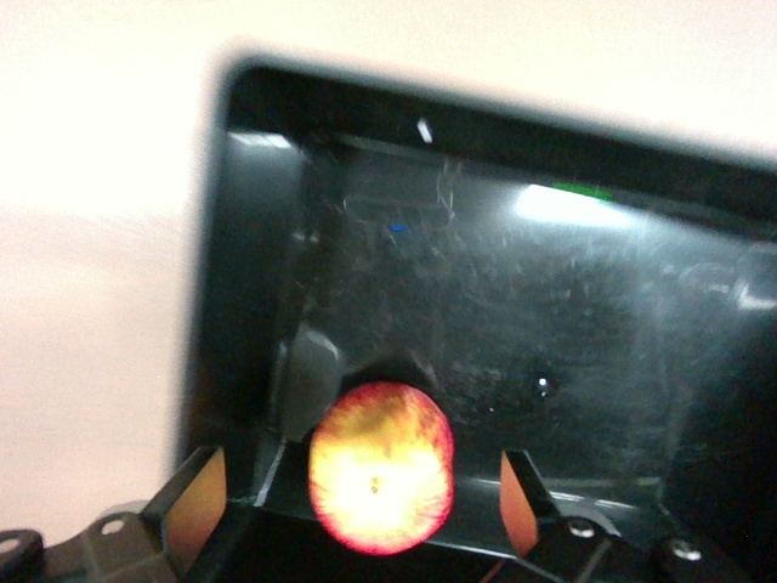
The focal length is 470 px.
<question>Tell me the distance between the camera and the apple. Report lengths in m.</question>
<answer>0.199</answer>
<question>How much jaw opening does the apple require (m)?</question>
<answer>0.065</answer>
